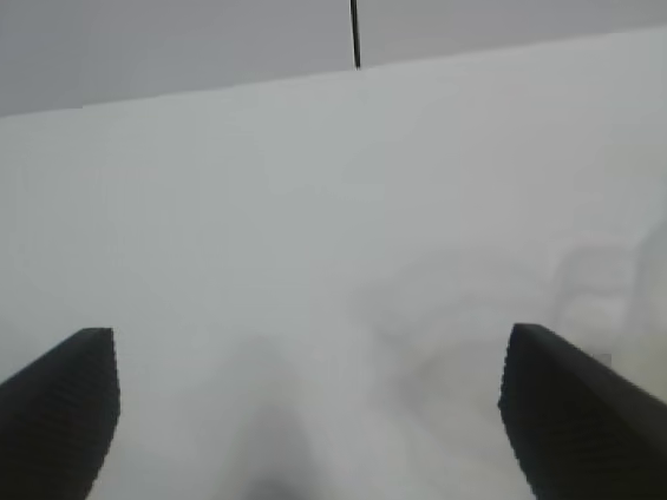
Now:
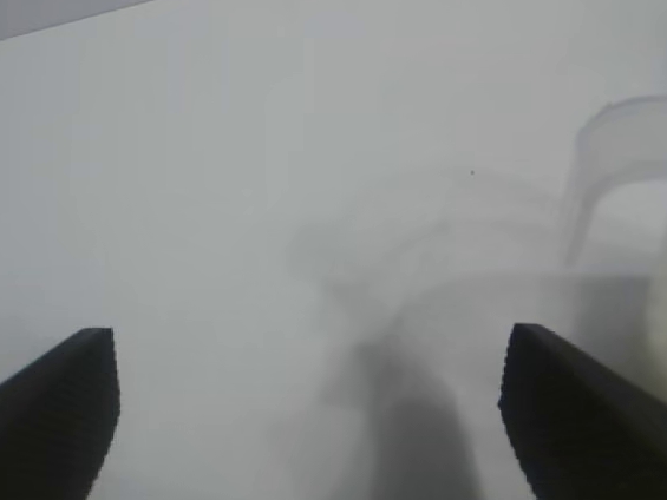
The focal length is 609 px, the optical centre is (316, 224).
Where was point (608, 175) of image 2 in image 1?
[613, 250]
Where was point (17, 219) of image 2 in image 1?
[137, 227]
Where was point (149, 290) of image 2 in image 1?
[239, 296]
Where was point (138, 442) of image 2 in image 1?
[226, 409]
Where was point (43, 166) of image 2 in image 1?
[158, 186]
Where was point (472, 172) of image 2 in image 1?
[504, 234]
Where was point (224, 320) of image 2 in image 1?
[296, 326]
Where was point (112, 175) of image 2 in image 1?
[213, 200]
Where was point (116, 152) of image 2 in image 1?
[217, 182]
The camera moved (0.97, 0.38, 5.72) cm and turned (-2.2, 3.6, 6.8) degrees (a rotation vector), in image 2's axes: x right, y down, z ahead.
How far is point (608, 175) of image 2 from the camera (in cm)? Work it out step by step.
Match in image 1: (613, 250)
Lens distortion: small
Corrected for the turn = (613, 250) rotated by (2.2, -3.6, -6.8) degrees = (567, 194)
Disparity in x = 567 - 608 = -41 px
Pixels from centre = 567 - 316 = 251 px
Depth = (focal length · move right - pixels from centre · move ahead) / disparity = (609 · 0.97 - 251 · 5.72) / (-41) = (590.73 - 1435.72) / (-41) = -844.99 / (-41) = 20.6 cm
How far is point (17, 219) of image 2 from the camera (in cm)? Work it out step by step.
Match in image 1: (137, 227)
Lens distortion: small
Corrected for the turn = (137, 227) rotated by (2.2, -3.6, -6.8) degrees = (95, 227)
Disparity in x = 95 - 17 = 78 px
Pixels from centre = 95 - 316 = -221 px
Depth = (focal length · move right - pixels from centre · move ahead) / disparity = (609 · 0.97 - (-221) · 5.72) / 78 = (590.73 - (-1264.12)) / 78 = 1854.85 / 78 = 23.8 cm
